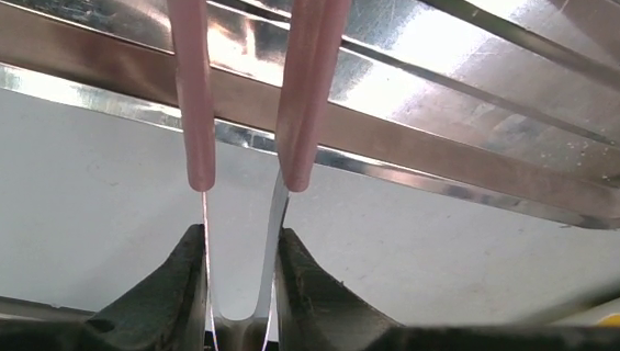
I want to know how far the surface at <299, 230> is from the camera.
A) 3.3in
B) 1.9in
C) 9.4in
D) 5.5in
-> C)
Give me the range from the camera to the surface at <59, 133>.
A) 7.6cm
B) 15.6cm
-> B)
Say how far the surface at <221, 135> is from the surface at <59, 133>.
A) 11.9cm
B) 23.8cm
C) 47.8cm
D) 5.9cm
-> D)
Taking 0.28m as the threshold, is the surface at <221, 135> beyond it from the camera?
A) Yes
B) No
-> B)
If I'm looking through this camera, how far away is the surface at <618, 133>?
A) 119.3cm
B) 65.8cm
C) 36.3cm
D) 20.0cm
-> D)
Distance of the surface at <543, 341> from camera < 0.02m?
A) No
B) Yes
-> A)
